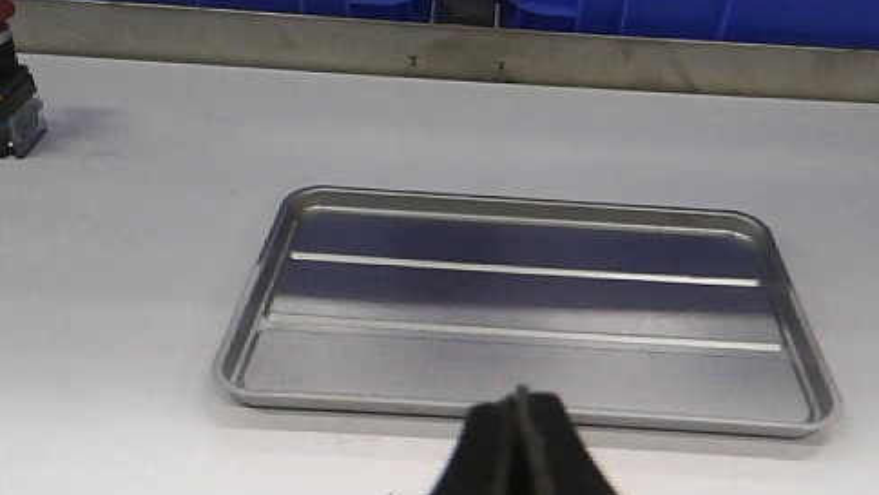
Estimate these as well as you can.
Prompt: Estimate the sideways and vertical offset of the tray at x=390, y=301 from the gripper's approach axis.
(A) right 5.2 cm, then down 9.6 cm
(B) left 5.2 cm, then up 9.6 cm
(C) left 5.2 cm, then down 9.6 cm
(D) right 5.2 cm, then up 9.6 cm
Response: (C)

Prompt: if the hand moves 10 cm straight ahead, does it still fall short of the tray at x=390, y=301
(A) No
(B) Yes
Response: (B)

